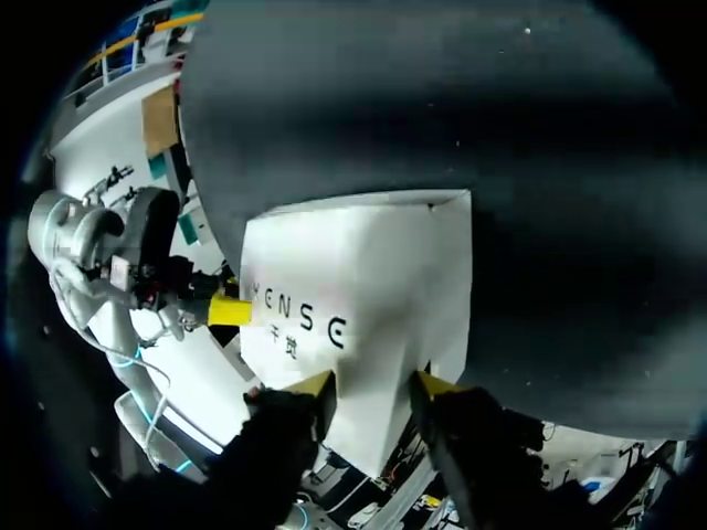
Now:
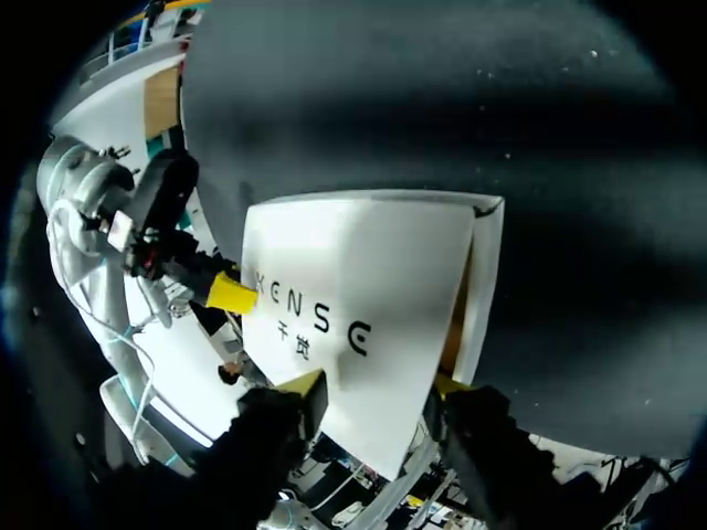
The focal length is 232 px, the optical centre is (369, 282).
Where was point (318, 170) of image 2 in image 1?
[310, 180]
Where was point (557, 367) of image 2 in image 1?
[551, 355]
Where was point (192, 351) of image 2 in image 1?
[205, 363]
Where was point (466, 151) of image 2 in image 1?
[436, 151]
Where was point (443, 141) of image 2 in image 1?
[415, 144]
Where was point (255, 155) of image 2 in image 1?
[253, 169]
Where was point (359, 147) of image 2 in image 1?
[343, 156]
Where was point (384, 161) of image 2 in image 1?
[366, 168]
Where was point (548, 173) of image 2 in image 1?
[515, 161]
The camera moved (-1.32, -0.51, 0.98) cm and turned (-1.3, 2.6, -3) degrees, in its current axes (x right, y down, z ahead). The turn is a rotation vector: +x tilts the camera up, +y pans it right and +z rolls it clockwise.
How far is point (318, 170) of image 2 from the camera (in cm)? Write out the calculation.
In image 1: (310, 180)
Lens distortion: too large to triangulate
Depth ~ 16.1 cm
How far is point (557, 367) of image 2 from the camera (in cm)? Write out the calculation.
In image 1: (551, 355)
Lens distortion: too large to triangulate
Depth ~ 10.7 cm
